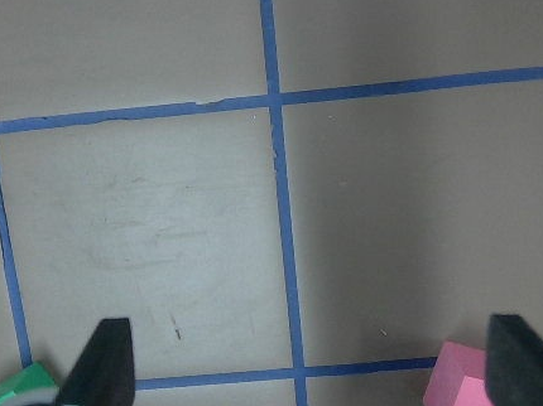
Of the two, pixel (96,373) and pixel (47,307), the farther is pixel (47,307).
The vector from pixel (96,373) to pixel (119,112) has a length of 0.383 m.
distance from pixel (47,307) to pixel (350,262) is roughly 0.263 m
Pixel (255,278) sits 0.502 m from the camera.
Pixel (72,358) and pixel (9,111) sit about 0.220 m from each other.
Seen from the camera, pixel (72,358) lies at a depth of 0.522 m.
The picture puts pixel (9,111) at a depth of 0.477 m.
